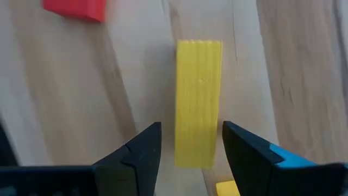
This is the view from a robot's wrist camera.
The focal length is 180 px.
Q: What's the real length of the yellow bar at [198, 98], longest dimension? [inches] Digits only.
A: 3
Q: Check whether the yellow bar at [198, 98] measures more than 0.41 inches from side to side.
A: Yes
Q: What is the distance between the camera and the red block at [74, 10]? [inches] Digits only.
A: 4
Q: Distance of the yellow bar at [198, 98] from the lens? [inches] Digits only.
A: 4
